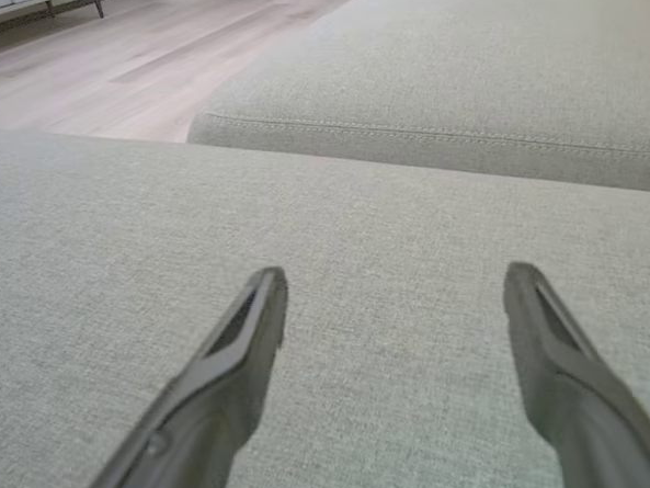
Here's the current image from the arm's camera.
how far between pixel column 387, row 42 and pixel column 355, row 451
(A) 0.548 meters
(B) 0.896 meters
A
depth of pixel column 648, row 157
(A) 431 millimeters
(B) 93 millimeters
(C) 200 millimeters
A
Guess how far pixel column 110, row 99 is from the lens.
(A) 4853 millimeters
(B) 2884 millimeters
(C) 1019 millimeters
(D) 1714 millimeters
D
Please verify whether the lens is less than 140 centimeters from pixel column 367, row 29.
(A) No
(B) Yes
B
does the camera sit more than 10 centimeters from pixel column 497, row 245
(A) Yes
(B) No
A
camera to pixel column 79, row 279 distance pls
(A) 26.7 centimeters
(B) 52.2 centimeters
A
